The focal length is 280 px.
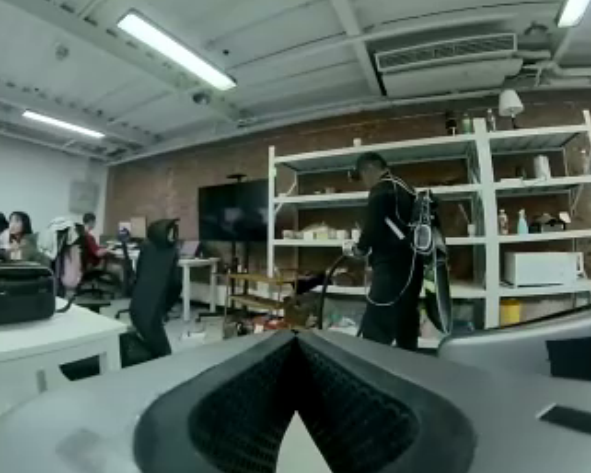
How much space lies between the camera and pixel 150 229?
61.98 inches

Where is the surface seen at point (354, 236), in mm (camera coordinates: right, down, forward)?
(543, 5, 2551)

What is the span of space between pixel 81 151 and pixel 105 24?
333.6 centimetres

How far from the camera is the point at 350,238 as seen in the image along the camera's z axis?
2628 millimetres

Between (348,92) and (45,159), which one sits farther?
(45,159)

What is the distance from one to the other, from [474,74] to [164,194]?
460.0 centimetres

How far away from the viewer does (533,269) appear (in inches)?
72.23

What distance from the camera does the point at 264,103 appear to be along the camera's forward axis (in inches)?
136.84

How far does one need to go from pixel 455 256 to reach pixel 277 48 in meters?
2.72

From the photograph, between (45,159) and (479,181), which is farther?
(45,159)

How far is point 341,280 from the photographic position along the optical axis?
250.5 cm

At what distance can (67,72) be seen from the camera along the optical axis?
2327 mm

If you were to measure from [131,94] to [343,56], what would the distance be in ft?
8.91

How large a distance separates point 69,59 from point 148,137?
7.573ft

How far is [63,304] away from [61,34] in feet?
7.31

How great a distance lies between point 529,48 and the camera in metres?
1.81

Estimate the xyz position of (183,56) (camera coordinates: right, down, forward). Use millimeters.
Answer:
(-907, -1423, 1849)

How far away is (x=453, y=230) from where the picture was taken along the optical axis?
2.67 m

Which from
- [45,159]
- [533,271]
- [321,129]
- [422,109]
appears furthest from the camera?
[45,159]

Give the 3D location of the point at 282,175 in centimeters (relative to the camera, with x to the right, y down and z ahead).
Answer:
(-15.8, -74.7, 336.9)

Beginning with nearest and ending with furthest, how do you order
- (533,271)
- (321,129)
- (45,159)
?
(533,271) < (321,129) < (45,159)

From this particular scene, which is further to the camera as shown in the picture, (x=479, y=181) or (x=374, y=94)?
(x=374, y=94)

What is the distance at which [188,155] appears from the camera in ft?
13.75
